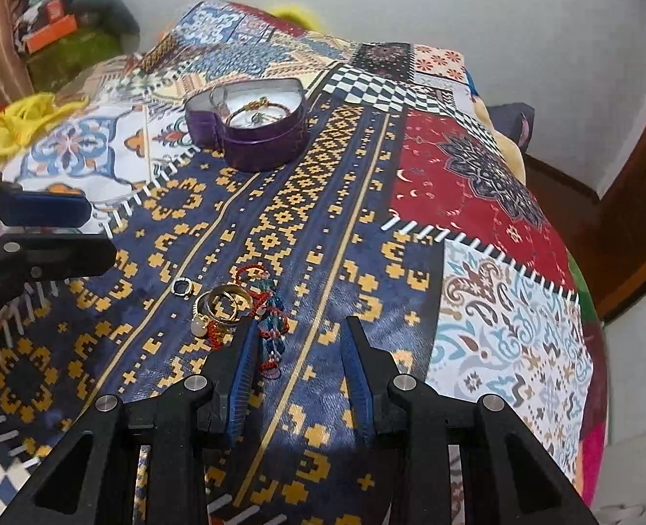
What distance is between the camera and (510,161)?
14.86 inches

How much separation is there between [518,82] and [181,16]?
1447 millimetres

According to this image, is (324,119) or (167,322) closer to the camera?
(167,322)

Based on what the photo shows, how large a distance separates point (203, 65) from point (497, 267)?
14.31 inches

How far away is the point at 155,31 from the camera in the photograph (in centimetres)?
108.4

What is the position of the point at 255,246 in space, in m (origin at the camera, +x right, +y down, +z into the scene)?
(-0.034, -0.008, 0.150)

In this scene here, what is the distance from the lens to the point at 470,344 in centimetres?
11.9

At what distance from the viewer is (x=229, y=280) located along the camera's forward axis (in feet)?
0.452

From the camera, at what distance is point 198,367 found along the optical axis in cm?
11.0

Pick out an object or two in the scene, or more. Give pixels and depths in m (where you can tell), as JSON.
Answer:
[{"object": "small silver ring", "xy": [182, 287]}, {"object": "purple heart-shaped box", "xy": [256, 145], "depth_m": 0.179}]

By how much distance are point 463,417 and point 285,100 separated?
237 mm

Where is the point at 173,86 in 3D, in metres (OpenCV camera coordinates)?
(-0.164, -0.199, 0.264)

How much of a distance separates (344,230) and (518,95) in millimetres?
1578

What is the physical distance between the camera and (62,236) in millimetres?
84

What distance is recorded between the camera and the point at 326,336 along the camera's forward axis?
0.401 ft

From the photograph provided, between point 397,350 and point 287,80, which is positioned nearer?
point 397,350

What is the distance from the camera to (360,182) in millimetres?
187
